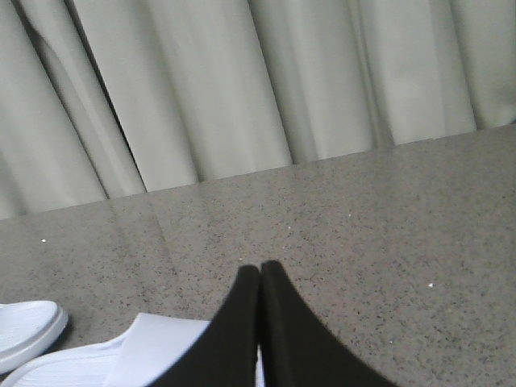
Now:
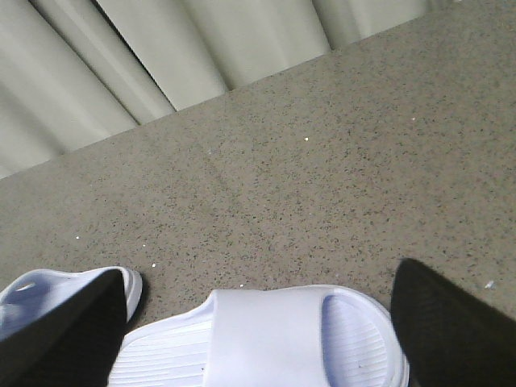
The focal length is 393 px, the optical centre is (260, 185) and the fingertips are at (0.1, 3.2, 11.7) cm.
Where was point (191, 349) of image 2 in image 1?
[99, 376]
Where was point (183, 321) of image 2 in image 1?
[99, 350]
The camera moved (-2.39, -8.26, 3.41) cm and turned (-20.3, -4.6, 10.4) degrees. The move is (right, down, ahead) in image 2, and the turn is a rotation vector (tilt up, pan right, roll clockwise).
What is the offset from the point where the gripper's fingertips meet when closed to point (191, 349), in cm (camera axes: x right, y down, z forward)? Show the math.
In image 1: (99, 376)
Lens distortion: small
With the camera's turn undone = (99, 376) rotated by (20.3, 4.6, -10.4) degrees = (170, 241)
Parallax in y = 241 - 349 = -108 px
Pixels from centre = 241 - 185 = 56 px
Depth = (focal length * move down - pixels from centre * move ahead) / parallax = (393 * (-8.26) - 56 * 3.41) / (-108) = (-3246.18 - 190.96) / (-108) = -3437.14 / (-108) = 31.8 cm
Right of the camera = (x - centre x) * depth / focal length = (191 - 260) * 31.8 / 393 = -5.6 cm
Down from the camera = (y - centre y) * depth / focal length = (349 - 185) * 31.8 / 393 = 13.3 cm
Offset = (right, down, depth) - fingertips = (-5.6, 13.3, 31.8) - (0.1, 3.2, 11.7) = (-5.7, 10.1, 20.1) cm
Between the fingers? no
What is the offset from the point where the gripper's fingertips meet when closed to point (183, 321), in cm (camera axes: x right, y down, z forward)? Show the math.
In image 1: (99, 350)
Lens distortion: small
With the camera's turn undone = (99, 350) rotated by (20.3, 4.6, -10.4) degrees = (164, 221)
Parallax in y = 221 - 321 = -100 px
Pixels from centre = 221 - 185 = 36 px
Depth = (focal length * move down - pixels from centre * move ahead) / parallax = (393 * (-8.26) - 36 * 3.41) / (-100) = (-3246.18 - 122.76) / (-100) = -3368.94 / (-100) = 33.7 cm
Right of the camera = (x - centre x) * depth / focal length = (183 - 260) * 33.7 / 393 = -6.6 cm
Down from the camera = (y - centre y) * depth / focal length = (321 - 185) * 33.7 / 393 = 11.7 cm
Offset = (right, down, depth) - fingertips = (-6.6, 11.7, 33.7) - (0.1, 3.2, 11.7) = (-6.7, 8.5, 22.0) cm
Between the fingers? no
